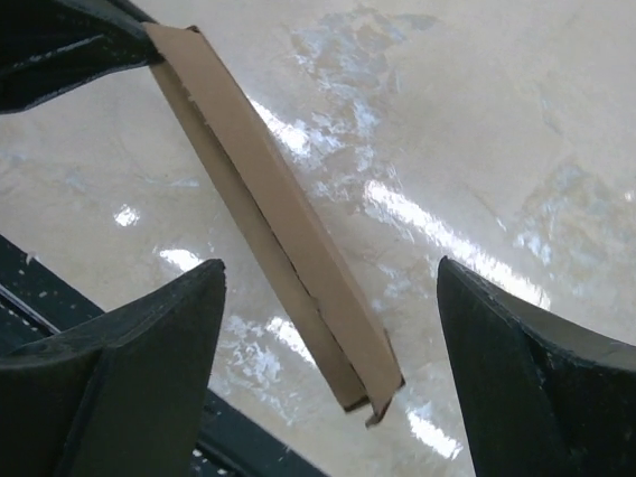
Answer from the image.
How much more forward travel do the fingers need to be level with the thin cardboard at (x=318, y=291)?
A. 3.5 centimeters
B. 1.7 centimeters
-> B
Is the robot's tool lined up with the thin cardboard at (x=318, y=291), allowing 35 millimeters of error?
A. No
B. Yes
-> A
